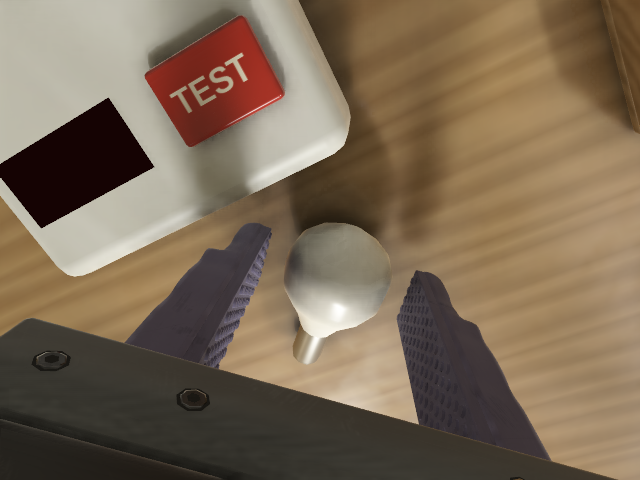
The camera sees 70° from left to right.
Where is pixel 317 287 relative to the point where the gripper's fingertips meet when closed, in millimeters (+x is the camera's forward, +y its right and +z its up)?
(-22, -7, -3)

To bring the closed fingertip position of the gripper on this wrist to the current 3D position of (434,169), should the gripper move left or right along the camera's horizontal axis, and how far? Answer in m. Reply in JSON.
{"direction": "right", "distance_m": 0.040}

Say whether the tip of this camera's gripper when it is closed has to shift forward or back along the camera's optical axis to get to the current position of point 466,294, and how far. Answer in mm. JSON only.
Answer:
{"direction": "forward", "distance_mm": 21}

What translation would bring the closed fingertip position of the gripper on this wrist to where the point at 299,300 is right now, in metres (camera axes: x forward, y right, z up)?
(-0.014, -0.014, -0.008)

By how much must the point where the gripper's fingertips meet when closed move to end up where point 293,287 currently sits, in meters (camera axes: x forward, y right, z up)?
(-0.014, -0.016, -0.004)

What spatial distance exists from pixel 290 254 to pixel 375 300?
0.037m

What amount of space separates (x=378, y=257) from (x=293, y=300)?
36 millimetres

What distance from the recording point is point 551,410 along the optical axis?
229 mm

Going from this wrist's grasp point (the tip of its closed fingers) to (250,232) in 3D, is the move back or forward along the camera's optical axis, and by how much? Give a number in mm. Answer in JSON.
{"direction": "back", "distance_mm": 19}

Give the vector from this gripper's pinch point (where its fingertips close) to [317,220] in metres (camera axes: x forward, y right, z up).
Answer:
(0.012, -0.008, 0.023)

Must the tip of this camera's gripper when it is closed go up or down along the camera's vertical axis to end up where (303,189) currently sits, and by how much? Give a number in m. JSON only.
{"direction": "up", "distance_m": 0.035}

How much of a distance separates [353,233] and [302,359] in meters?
0.077

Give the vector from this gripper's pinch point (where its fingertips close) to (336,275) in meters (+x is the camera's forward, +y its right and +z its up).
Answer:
(-0.023, -0.001, 0.002)

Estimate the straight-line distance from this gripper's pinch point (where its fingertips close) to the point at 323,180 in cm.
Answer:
3.9

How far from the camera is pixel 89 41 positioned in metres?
0.132

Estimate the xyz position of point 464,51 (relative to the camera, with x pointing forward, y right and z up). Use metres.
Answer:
(0.165, 0.052, 0.068)

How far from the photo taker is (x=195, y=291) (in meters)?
0.116

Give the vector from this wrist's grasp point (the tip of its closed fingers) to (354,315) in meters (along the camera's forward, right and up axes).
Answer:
(-0.016, 0.006, -0.014)

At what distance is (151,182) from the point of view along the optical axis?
148mm

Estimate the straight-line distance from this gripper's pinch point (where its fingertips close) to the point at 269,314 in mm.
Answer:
51
